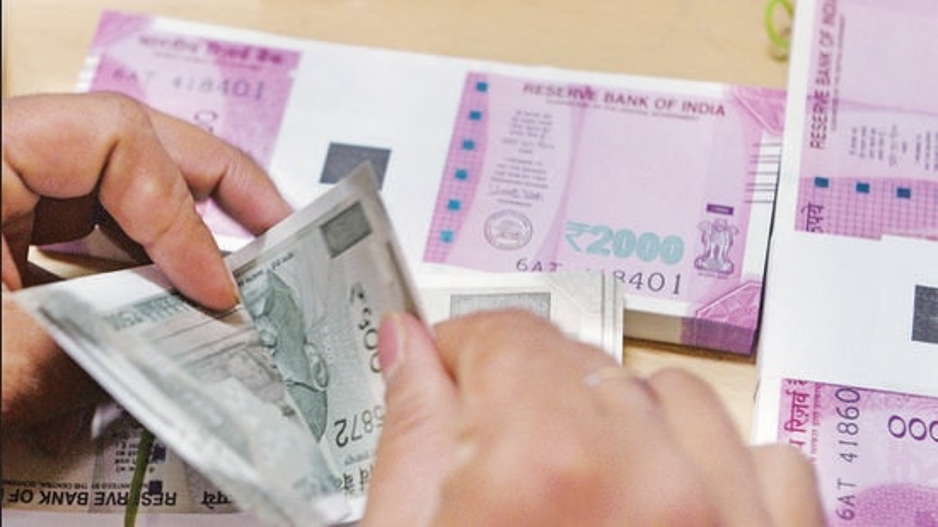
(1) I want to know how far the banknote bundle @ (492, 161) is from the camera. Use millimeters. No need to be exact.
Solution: 440 mm
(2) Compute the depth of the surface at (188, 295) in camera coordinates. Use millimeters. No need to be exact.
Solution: 373 mm
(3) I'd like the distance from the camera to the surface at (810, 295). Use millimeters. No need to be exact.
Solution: 409 mm
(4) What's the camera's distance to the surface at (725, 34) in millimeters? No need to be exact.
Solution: 465 mm
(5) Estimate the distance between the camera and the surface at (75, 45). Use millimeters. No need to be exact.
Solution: 474 mm
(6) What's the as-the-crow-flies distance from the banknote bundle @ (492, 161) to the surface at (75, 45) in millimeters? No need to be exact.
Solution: 114 mm
